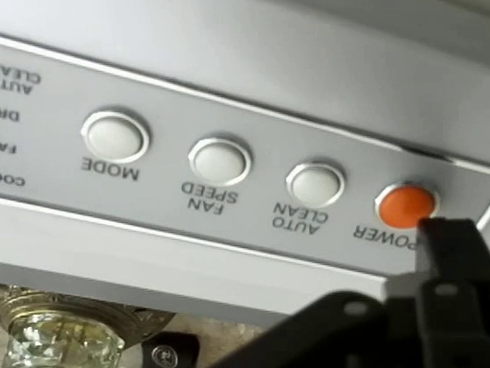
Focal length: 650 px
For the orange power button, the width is 1.7 cm.
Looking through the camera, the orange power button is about 17.6 cm away.
